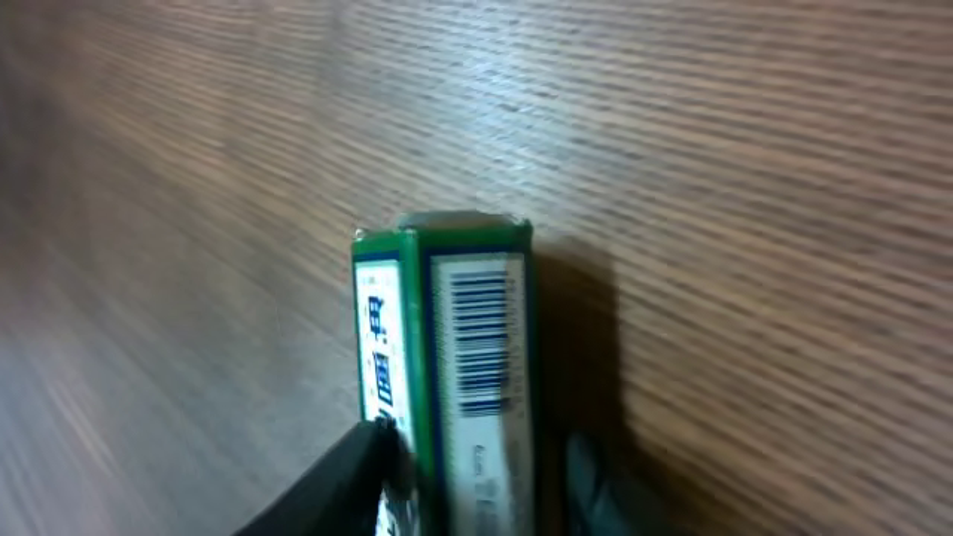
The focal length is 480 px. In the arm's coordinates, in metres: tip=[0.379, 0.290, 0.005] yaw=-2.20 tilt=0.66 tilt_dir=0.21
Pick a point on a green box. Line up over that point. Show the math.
Green box: pixel (448, 374)
Where the gripper would land: (470, 444)
Error right in the image ≈ 0.007 m (as if seen from straight overhead; perspective puts the point's pixel left of the landing spot)
Error up in the image ≈ 0.018 m
Image right, in the arm's axes = (cos(yaw), sin(yaw)) = (cos(-2.20), sin(-2.20)) = (-0.589, -0.808)
Image up, in the arm's axes = (-sin(yaw), cos(yaw)) = (0.808, -0.589)
Move = error right × image right + error up × image up = 0.007 × (-0.589, -0.808) + 0.018 × (0.808, -0.589) = (0.010, -0.016) m
New position = tip + move = (0.379, 0.290) + (0.010, -0.016) = (0.389, 0.274) m
Distance to move = √(0.010² + (-0.016)²) = 0.019 m
Lined up before the move (within 0.02 m)? 0.019 < 0.02, so yes
